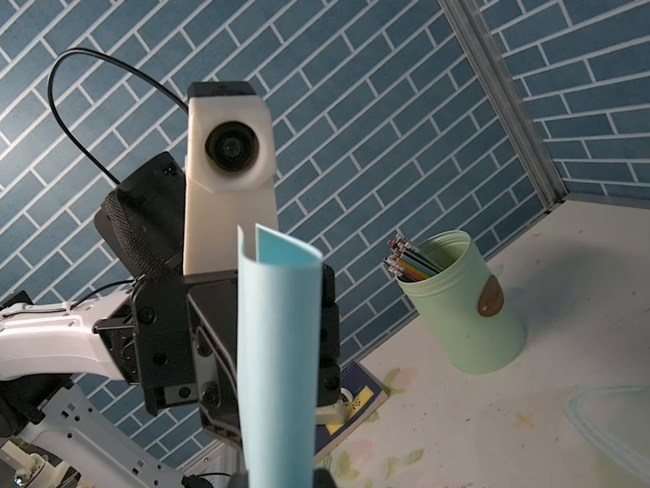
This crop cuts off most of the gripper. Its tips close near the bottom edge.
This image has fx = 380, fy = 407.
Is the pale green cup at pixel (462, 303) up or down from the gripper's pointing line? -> Shift down.
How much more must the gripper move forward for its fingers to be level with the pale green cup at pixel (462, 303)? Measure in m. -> 0.345 m in the pointing direction.
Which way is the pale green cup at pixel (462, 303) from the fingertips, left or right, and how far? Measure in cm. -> It comes to 23.5 cm to the right.
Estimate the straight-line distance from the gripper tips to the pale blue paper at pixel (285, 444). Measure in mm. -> Something like 26 mm.
